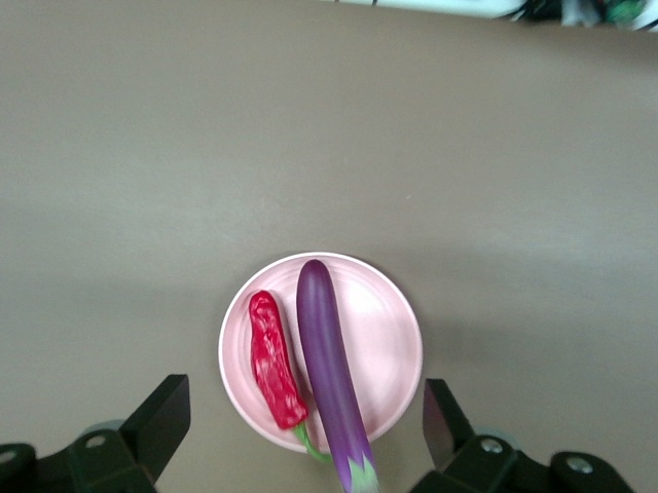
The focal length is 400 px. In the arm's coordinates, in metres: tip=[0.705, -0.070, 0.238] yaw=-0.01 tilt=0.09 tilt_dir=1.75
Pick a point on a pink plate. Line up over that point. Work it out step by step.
Pink plate: pixel (396, 340)
Where the gripper would land: (326, 319)
Gap right in the picture ≈ 0.069 m
Gap up in the picture ≈ -0.029 m
Picture right, in the arm's axes = (cos(yaw), sin(yaw)) = (cos(-0.01), sin(-0.01)) = (1.000, -0.010)
Picture up, in the arm's axes = (-sin(yaw), cos(yaw)) = (0.010, 1.000)
Move = gap right × picture right + gap up × picture up = 0.069 × (1.000, -0.010) + (-0.029) × (0.010, 1.000) = (0.069, -0.030) m
Target = tip + move = (0.705, -0.070) + (0.069, -0.030) = (0.774, -0.100) m
Length of the move = √(0.069² + (-0.030)²) = 0.075 m
Already lined up (within 0.02 m)? 0.075 ≥ 0.02, so no
